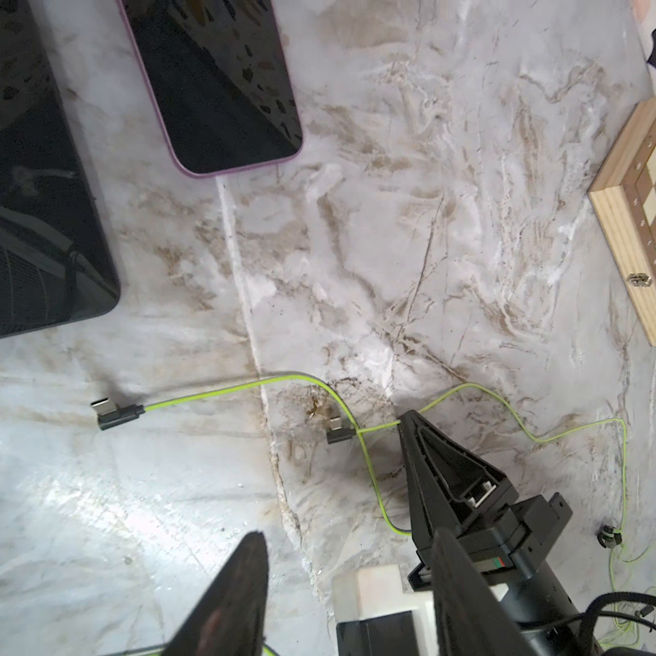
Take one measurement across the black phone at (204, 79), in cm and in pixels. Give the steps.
Physical size ≈ 7.0 cm
Edges: (149, 93), (284, 60)
Size in the image = √((284 - 149)² + (93 - 60)²) = 139 px
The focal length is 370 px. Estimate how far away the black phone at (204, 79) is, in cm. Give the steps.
Depth = focal length · physical size / size in the image = 370 · 7.0 / 139 = 18.6 cm
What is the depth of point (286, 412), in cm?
23.1
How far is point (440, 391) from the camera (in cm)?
29.6
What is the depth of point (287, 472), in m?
0.237
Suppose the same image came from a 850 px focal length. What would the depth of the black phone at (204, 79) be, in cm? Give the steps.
Depth = focal length · physical size / size in the image = 850 · 7.0 / 139 = 42.8 cm
